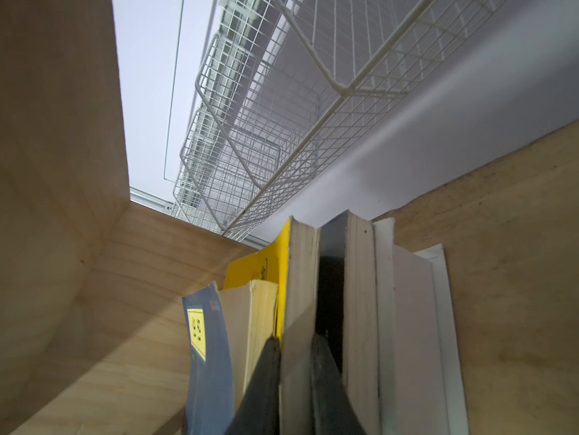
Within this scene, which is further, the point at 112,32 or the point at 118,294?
the point at 118,294

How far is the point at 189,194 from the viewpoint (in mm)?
538

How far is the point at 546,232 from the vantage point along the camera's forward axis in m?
0.109

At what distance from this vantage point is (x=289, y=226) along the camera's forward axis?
0.092 metres

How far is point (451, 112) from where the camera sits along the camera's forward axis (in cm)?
23.1

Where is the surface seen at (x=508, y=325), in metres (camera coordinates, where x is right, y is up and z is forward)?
(0.098, -0.045, 0.111)

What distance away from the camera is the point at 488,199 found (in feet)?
0.446

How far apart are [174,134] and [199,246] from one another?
0.199m

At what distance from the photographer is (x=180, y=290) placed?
0.279 m

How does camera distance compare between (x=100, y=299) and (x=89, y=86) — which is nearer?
(x=89, y=86)

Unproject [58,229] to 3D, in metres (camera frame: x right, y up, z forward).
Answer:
(-0.151, -0.007, 0.166)

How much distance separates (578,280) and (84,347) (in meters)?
0.333

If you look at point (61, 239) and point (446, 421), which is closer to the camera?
point (446, 421)

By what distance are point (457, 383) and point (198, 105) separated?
372 millimetres

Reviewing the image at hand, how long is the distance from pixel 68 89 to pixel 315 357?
6.50 inches

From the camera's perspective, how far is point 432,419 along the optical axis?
0.119m

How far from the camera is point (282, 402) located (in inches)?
2.86
